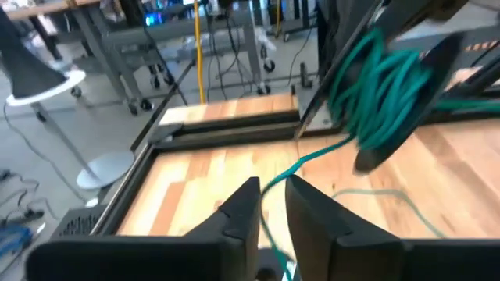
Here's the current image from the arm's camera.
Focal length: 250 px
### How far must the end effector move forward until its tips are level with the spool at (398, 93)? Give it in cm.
~1.5 cm

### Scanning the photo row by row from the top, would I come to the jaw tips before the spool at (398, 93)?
No

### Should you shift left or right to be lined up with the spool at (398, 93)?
Right

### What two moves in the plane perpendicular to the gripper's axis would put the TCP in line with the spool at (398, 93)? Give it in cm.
5.4 cm to the right and 3.8 cm up

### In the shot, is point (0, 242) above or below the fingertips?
Below

